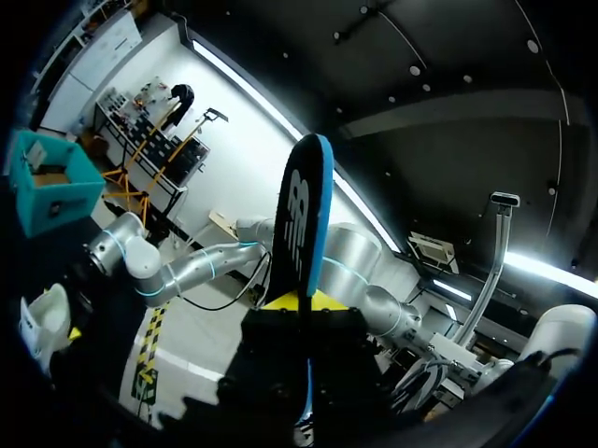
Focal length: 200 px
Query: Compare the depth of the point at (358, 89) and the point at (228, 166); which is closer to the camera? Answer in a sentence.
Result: For the point at (358, 89) versus the point at (228, 166), closer to the camera is the point at (358, 89).
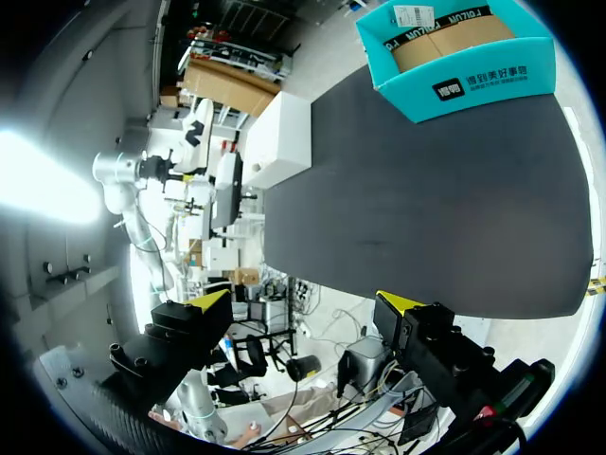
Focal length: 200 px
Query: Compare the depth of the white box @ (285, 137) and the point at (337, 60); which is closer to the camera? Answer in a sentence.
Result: For the white box @ (285, 137) versus the point at (337, 60), closer to the camera is the white box @ (285, 137).
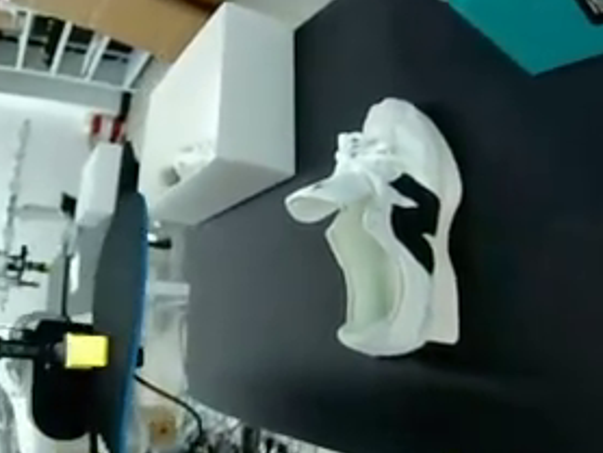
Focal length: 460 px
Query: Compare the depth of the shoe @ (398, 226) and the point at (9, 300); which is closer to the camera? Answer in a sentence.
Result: For the shoe @ (398, 226) versus the point at (9, 300), closer to the camera is the shoe @ (398, 226).
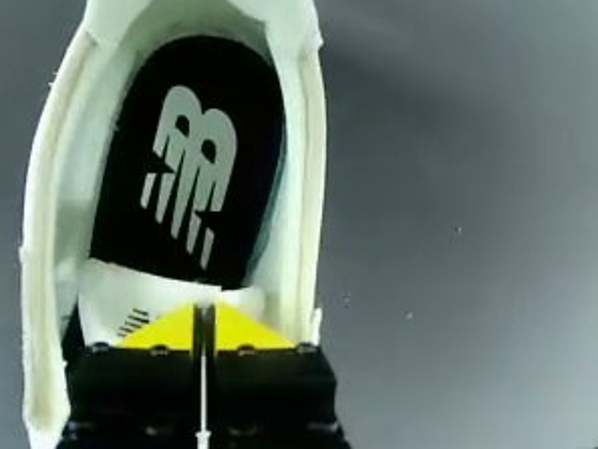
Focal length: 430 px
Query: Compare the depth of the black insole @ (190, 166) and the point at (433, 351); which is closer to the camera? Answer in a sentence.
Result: For the black insole @ (190, 166) versus the point at (433, 351), closer to the camera is the black insole @ (190, 166).
